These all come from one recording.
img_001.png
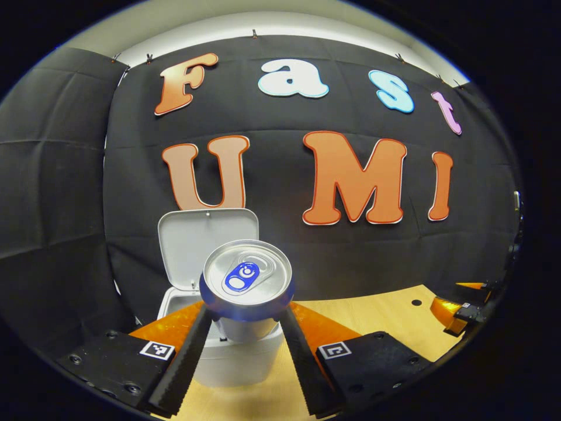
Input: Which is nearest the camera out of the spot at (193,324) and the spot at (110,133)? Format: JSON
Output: {"value": "spot at (193,324)"}
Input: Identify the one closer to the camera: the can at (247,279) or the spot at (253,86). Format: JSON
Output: {"value": "can at (247,279)"}
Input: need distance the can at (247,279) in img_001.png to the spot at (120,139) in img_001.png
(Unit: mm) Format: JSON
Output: {"value_mm": 843}
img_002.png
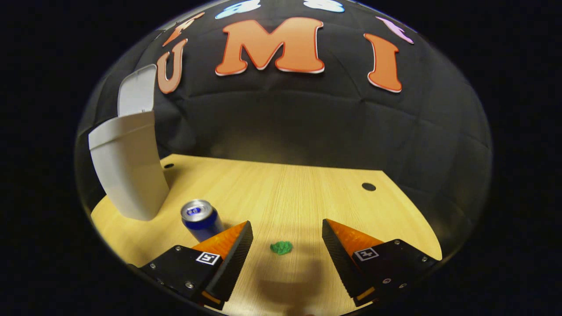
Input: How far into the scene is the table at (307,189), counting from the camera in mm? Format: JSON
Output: {"value_mm": 381}
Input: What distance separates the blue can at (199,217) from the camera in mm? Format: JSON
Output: {"value_mm": 149}
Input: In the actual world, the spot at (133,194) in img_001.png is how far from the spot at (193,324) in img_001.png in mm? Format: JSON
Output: {"value_mm": 701}
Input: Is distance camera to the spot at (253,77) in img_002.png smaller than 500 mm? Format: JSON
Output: {"value": true}
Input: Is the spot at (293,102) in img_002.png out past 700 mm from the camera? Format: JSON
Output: {"value": false}
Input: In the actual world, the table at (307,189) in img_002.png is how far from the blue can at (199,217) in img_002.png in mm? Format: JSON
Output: {"value_mm": 293}
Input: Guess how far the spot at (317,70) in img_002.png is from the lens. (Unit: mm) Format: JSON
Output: {"value_mm": 301}
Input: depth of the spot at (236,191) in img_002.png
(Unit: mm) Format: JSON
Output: {"value_mm": 355}
